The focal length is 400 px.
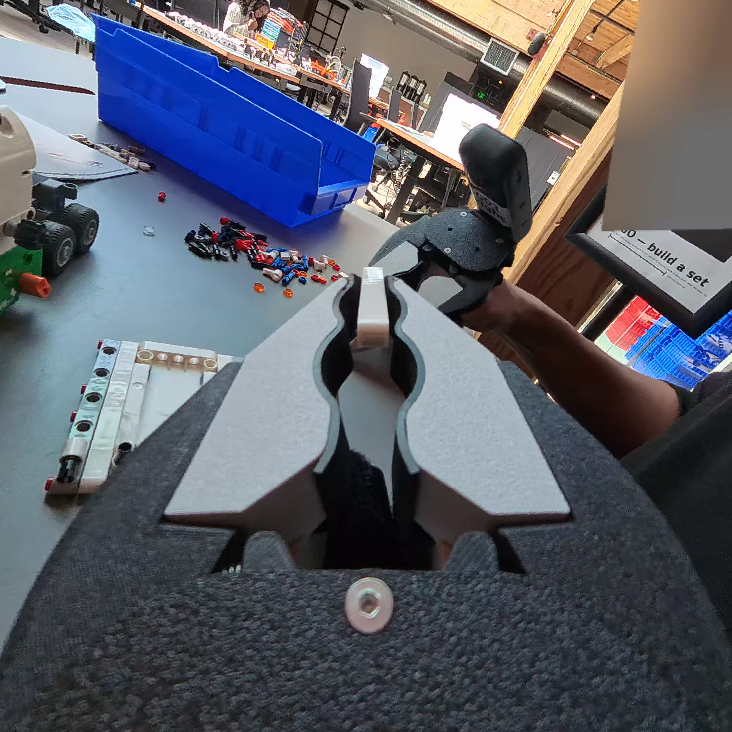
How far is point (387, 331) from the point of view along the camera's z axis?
0.115 meters

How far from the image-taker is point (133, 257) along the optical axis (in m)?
0.284

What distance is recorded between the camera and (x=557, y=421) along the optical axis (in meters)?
0.081

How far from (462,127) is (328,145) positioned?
3592 mm

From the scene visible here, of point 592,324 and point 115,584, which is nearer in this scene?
point 115,584

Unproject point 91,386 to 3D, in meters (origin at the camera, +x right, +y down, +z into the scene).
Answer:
(-0.124, 0.007, 0.187)

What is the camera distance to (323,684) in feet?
0.156

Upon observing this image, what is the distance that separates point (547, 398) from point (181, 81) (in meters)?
0.494

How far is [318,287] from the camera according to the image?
0.369 metres

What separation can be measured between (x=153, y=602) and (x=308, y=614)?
0.020 meters

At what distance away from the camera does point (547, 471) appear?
0.238 feet

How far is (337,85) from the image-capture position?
4.137 metres

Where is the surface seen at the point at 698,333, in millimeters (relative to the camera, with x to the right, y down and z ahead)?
(432, -47, 509)

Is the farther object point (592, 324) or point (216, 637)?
point (592, 324)

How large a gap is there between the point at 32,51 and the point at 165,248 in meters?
0.529

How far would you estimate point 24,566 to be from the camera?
0.139 metres

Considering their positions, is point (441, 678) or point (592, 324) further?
point (592, 324)

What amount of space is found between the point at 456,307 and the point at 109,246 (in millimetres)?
252

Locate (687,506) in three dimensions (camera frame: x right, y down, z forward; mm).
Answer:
(183, 78, 234)

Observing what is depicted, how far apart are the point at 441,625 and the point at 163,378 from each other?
20.2 centimetres

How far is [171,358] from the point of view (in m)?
0.224
